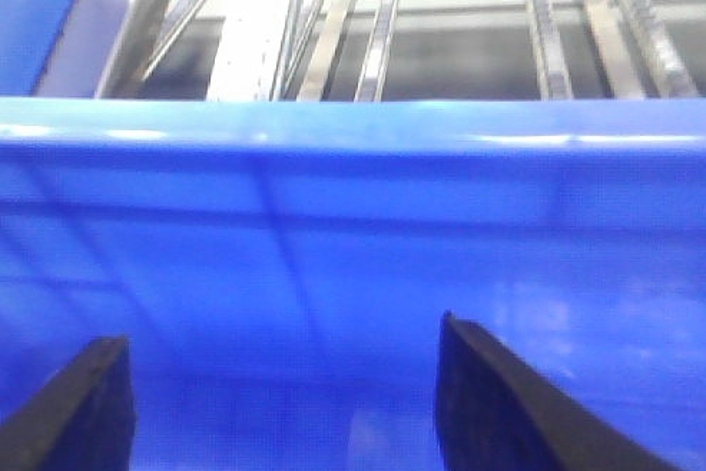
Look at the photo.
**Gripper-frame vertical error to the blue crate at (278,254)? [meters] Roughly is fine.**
0.02 m down.

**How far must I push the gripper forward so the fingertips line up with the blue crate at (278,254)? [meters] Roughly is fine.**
Approx. 0.09 m.

